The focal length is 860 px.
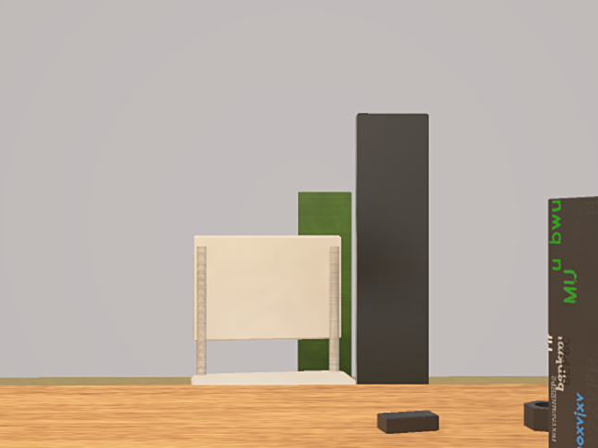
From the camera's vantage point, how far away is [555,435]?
591mm

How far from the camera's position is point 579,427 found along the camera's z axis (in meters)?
0.569

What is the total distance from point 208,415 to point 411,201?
48.93 inches

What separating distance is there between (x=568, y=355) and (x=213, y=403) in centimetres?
42.0

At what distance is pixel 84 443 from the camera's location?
71.9 centimetres

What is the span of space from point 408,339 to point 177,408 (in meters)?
1.195

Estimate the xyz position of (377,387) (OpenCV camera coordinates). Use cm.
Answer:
(9.0, 18.7, 97.6)

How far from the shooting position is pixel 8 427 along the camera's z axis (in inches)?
30.58

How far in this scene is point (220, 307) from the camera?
241.6 centimetres

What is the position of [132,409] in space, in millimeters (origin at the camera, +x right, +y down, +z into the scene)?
(-167, 185, 858)

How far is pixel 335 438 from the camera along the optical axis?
0.738m

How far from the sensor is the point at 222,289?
241.7 cm

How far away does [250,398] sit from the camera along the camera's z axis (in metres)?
0.916
